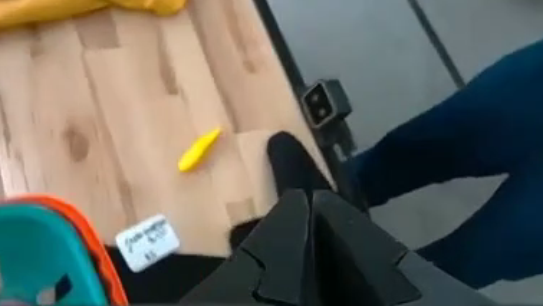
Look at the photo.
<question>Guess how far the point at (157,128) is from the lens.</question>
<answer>about 0.466 m</answer>
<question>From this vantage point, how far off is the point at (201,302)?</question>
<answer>about 0.058 m</answer>
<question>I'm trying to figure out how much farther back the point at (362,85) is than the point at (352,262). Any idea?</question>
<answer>about 1.814 m</answer>
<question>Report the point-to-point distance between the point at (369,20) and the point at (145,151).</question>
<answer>about 1.837 m</answer>
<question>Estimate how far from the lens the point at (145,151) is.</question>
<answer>about 0.452 m</answer>
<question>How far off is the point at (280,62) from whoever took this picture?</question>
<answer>about 0.574 m</answer>
